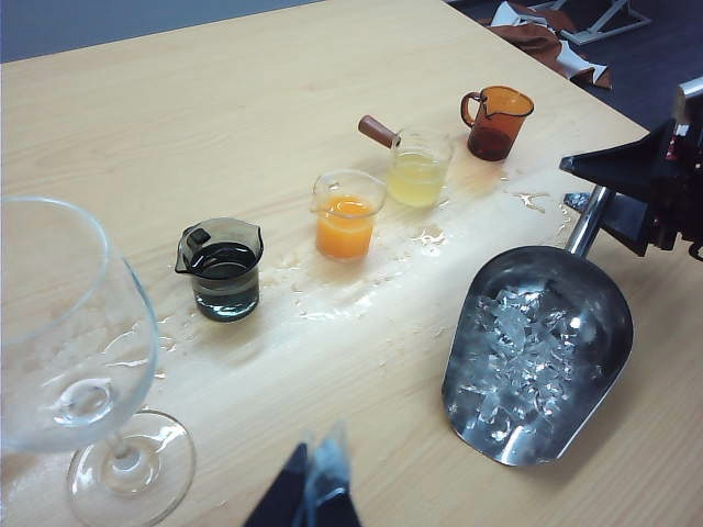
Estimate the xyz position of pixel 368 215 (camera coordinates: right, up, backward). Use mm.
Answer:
(6, 40, -406)

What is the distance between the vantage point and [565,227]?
511 millimetres

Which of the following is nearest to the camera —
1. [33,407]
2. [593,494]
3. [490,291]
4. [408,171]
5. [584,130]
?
[33,407]

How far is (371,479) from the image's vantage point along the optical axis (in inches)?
12.95

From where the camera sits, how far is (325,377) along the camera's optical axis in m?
0.372

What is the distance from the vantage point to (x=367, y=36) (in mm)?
723

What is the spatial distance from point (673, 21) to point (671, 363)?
11.403 feet

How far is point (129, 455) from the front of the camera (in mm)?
317

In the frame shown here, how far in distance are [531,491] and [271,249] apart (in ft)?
0.907

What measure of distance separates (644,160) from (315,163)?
11.92 inches

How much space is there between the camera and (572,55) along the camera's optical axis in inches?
96.22

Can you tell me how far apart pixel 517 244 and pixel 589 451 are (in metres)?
0.201

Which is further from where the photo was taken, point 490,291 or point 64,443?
point 490,291

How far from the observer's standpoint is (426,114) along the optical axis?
61.4cm

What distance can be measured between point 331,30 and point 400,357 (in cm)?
53.3

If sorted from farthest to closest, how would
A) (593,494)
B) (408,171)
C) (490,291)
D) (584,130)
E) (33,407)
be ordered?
(584,130), (408,171), (490,291), (593,494), (33,407)

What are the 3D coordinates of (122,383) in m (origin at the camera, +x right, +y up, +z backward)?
(-0.094, -0.047, -0.198)

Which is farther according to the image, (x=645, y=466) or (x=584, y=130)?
(x=584, y=130)

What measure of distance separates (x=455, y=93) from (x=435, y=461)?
0.481 metres

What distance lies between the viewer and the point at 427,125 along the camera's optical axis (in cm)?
59.9

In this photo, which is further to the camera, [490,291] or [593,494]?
[490,291]

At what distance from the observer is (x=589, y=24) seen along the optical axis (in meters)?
2.871

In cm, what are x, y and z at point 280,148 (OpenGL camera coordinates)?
(-8.6, 12.5, -53.6)
